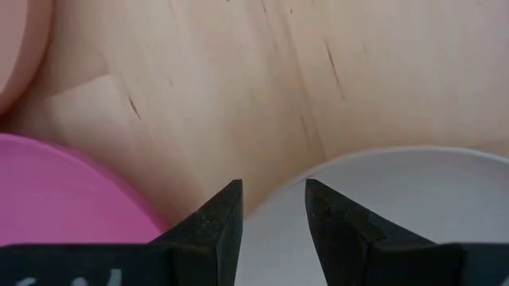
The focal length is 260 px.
Q: lateral offset of the pink plate at (67, 203) from the end effector's fingertips. Tell me briefly.
Answer:
For the pink plate at (67, 203): 12 cm to the left.
Please report the up or down distance, in the wrist camera image, between the gripper's pointing line and the pink plate at (67, 203). Tell me briefly.
Answer:
Approximately 3 cm down.
Along the viewing direction, how far away is the pink plate at (67, 203)? Tell me briefly.
Answer:
Roughly 15 cm.
